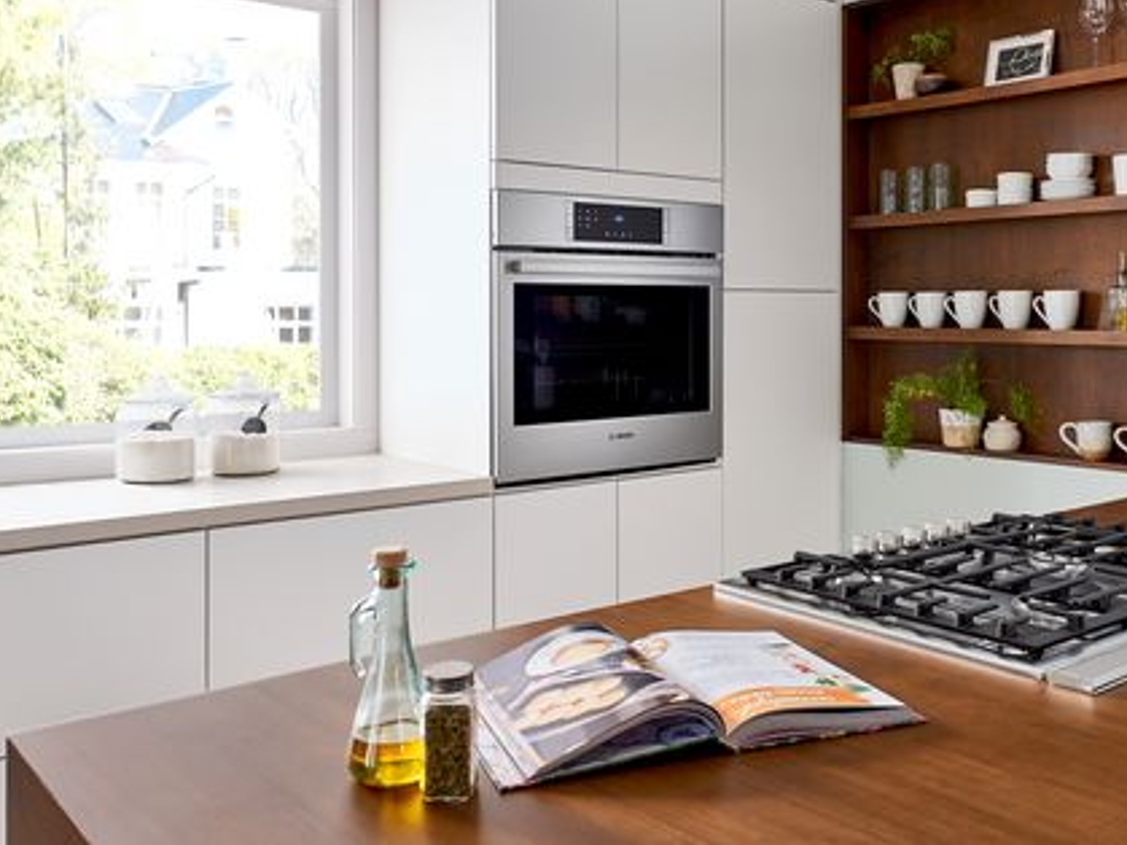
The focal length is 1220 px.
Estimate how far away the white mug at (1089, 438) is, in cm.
302.7
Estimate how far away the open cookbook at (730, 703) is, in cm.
105.9
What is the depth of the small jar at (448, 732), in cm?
91.7
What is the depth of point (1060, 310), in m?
3.09
